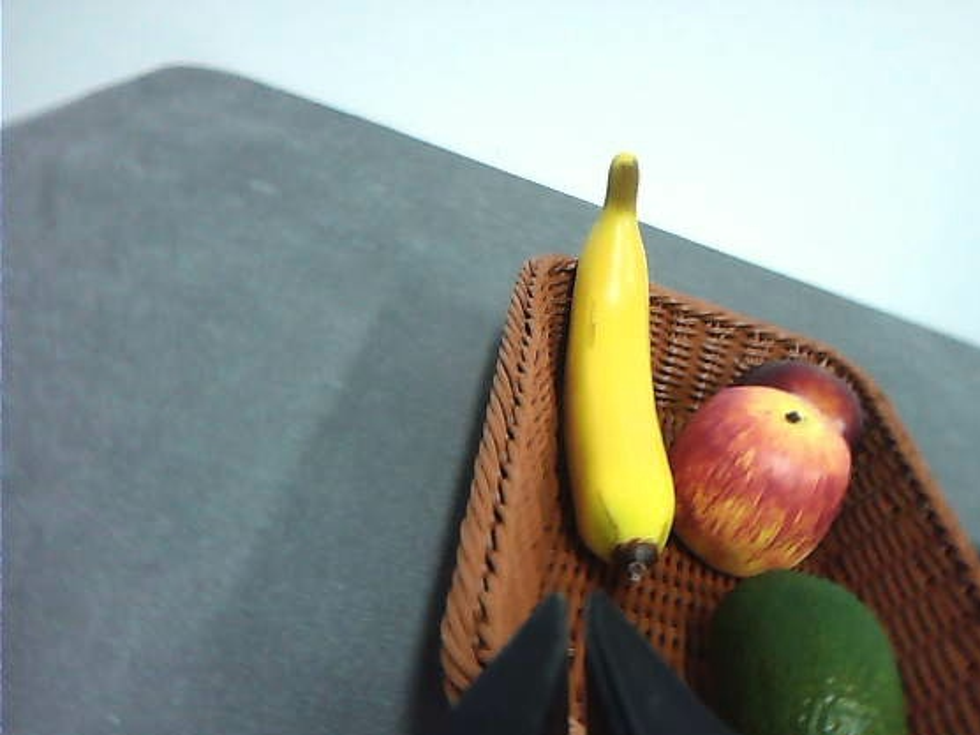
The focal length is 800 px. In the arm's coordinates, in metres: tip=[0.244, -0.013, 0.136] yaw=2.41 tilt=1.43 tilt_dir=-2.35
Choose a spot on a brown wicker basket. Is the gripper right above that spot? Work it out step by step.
Brown wicker basket: at (513, 441)
Where the gripper would land: below the image
Offset right in the image: about -0.005 m
Offset up in the image: about 0.128 m
Image right, in the arm's axes = (cos(yaw), sin(yaw)) = (cos(2.41), sin(2.41)) = (-0.744, 0.668)
Image up, in the arm's axes = (-sin(yaw), cos(yaw)) = (-0.668, -0.744)
Move = offset right * image right + offset up * image up = -0.005 * (-0.744, 0.668) + 0.128 * (-0.668, -0.744) = (-0.082, -0.099) m
Goal = tip + move = (0.244, -0.013) + (-0.082, -0.099) = (0.162, -0.112) m
Distance to move = sqrt((-0.082)^2 + (-0.099)^2) = 0.129 m
Lined up (within 0.02 m)? 0.129 >= 0.02, so no
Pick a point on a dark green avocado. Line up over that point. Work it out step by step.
Dark green avocado: at (811, 684)
Where the gripper would land: below the image
Offset right in the image: about 0.091 m
Offset up in the image: about 0.068 m
Image right, in the arm's axes = (cos(yaw), sin(yaw)) = (cos(2.41), sin(2.41)) = (-0.744, 0.668)
Image up, in the arm's axes = (-sin(yaw), cos(yaw)) = (-0.668, -0.744)
Move = offset right * image right + offset up * image up = 0.091 * (-0.744, 0.668) + 0.068 * (-0.668, -0.744) = (-0.113, 0.010) m
Goal = tip + move = (0.244, -0.013) + (-0.113, 0.010) = (0.131, -0.003) m
Distance to move = sqrt((-0.113)^2 + 0.010^2) = 0.113 m
Lined up to begin with (within 0.02 m)? 0.113 >= 0.02, so no
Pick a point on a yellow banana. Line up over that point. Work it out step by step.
Yellow banana: at (614, 369)
Where the gripper would land: below the image
Offset right in the image: about 0.033 m
Offset up in the image: about 0.213 m
Image right, in the arm's axes = (cos(yaw), sin(yaw)) = (cos(2.41), sin(2.41)) = (-0.744, 0.668)
Image up, in the arm's axes = (-sin(yaw), cos(yaw)) = (-0.668, -0.744)
Move = offset right * image right + offset up * image up = 0.033 * (-0.744, 0.668) + 0.213 * (-0.668, -0.744) = (-0.167, -0.136) m
Goal = tip + move = (0.244, -0.013) + (-0.167, -0.136) = (0.077, -0.149) m
Distance to move = sqrt((-0.167)^2 + (-0.136)^2) = 0.215 m
Lined up to begin with (within 0.02 m)? 0.215 >= 0.02, so no
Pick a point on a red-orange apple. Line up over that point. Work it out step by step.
Red-orange apple: at (764, 482)
Where the gripper would land: below the image
Offset right in the image: about 0.091 m
Offset up in the image: about 0.157 m
Image right, in the arm's axes = (cos(yaw), sin(yaw)) = (cos(2.41), sin(2.41)) = (-0.744, 0.668)
Image up, in the arm's axes = (-sin(yaw), cos(yaw)) = (-0.668, -0.744)
Move = offset right * image right + offset up * image up = 0.091 * (-0.744, 0.668) + 0.157 * (-0.668, -0.744) = (-0.173, -0.056) m
Goal = tip + move = (0.244, -0.013) + (-0.173, -0.056) = (0.071, -0.069) m
Distance to move = sqrt((-0.173)^2 + (-0.056)^2) = 0.182 m
Lined up to begin with (within 0.02 m)? 0.182 >= 0.02, so no
